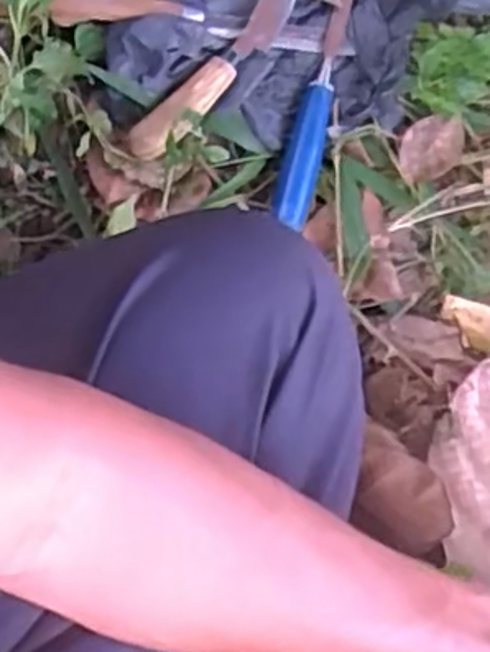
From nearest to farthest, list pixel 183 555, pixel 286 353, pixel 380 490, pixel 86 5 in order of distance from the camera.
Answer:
pixel 183 555
pixel 286 353
pixel 380 490
pixel 86 5

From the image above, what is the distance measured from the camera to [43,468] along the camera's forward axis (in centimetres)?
31.2

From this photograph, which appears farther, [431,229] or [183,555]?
[431,229]

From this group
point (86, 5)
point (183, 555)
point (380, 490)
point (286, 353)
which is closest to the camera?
point (183, 555)

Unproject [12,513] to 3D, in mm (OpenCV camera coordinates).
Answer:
(-74, 58, 307)

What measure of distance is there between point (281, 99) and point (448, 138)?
120mm

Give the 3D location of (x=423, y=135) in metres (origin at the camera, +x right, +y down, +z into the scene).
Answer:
(0.126, -0.134, 0.640)

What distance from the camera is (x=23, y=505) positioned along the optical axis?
309mm

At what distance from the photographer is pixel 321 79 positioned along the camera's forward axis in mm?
639

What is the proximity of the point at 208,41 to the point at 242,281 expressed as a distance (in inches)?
10.94

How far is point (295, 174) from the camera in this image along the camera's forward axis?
63.5 centimetres

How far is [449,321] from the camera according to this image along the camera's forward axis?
0.61 m

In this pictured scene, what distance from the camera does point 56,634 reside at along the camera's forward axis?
41.2 cm

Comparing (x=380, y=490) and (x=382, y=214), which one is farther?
(x=382, y=214)

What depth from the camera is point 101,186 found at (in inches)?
24.46

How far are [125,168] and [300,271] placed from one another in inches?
9.58

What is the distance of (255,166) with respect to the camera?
2.086 ft

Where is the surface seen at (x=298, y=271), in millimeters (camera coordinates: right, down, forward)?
(23, -25, 410)

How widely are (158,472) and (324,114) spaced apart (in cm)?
36.2

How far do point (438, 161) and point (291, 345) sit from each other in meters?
0.28

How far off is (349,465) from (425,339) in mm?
173

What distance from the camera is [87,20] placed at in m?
0.62
